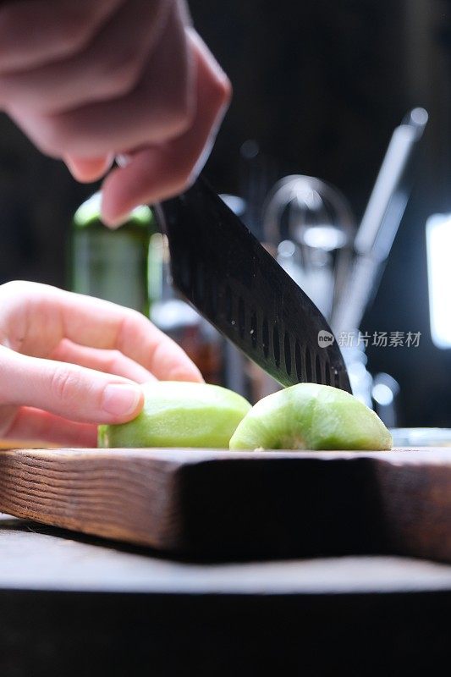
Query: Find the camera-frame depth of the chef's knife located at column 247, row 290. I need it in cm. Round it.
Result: 62 cm
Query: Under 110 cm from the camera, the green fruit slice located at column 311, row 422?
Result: Yes
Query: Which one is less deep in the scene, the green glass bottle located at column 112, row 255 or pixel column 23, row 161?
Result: The green glass bottle located at column 112, row 255
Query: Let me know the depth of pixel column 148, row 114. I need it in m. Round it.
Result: 0.47 m
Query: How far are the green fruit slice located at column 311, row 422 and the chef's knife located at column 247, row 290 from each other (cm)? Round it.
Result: 10 cm
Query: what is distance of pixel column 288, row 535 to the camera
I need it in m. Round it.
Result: 0.48 m
